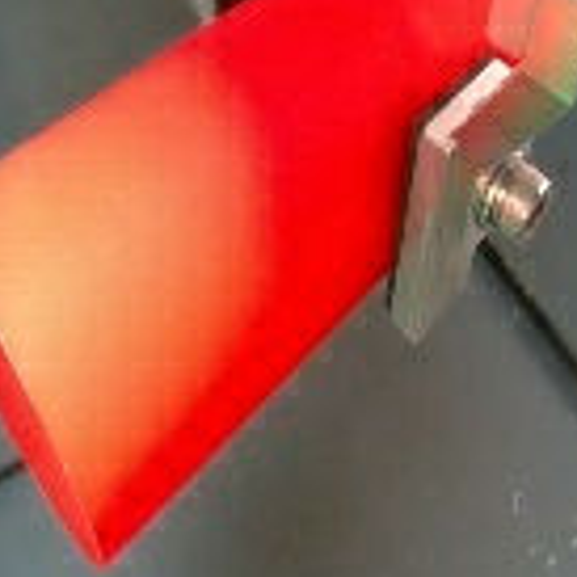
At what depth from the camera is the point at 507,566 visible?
0.248 metres

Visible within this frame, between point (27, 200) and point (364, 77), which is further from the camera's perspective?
point (364, 77)

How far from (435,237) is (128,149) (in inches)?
2.22

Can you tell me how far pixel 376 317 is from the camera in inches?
11.87

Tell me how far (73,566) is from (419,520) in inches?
5.25

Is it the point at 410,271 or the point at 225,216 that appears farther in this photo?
the point at 410,271

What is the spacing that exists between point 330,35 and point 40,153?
56mm

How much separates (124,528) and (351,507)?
16.5 centimetres

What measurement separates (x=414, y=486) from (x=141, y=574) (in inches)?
4.33

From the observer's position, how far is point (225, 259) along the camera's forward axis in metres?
0.108

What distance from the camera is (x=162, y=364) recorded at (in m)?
0.102

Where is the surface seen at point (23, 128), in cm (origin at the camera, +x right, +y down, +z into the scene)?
(-9.8, -4.4, 24.6)

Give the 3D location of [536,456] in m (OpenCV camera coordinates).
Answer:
(0.103, 0.052, 0.271)

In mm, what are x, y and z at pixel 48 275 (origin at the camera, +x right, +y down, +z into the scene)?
(-35, -1, 95)

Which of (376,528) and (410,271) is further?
(376,528)

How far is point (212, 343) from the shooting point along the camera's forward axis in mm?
108

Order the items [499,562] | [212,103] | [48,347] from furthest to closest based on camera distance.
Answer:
[499,562] → [212,103] → [48,347]

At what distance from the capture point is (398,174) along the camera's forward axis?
132 mm

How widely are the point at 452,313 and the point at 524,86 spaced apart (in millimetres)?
194

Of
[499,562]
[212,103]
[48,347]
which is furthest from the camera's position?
[499,562]

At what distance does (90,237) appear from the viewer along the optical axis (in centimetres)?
9.9

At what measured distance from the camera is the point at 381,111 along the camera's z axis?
0.419 feet

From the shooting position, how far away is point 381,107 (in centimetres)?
12.8
